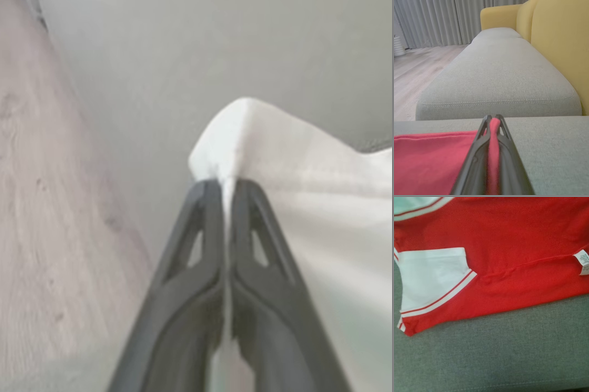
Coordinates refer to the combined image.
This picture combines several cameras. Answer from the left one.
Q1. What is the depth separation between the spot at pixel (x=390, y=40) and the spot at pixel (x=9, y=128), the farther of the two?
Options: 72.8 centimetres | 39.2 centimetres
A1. 72.8 centimetres

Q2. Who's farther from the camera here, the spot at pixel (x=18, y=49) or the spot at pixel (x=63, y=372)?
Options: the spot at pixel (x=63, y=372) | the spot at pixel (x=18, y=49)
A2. the spot at pixel (x=18, y=49)

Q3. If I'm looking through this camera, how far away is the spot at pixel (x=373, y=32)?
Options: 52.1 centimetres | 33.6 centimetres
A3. 52.1 centimetres

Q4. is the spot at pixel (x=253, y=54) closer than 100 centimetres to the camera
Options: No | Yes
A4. Yes

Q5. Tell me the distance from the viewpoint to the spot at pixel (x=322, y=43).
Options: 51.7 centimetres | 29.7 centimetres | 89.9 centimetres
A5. 51.7 centimetres

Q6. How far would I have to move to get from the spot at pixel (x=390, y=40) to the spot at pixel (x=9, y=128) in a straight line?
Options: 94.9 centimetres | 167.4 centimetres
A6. 94.9 centimetres

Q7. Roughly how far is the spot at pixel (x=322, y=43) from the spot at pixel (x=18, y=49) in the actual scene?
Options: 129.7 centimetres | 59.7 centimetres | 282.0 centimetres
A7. 129.7 centimetres

